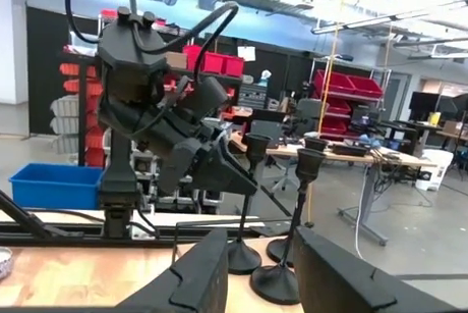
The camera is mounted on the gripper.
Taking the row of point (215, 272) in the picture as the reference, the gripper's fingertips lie above it.
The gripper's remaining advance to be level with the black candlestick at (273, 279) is 0.22m.
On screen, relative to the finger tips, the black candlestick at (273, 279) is lower.
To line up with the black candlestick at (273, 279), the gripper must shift right.
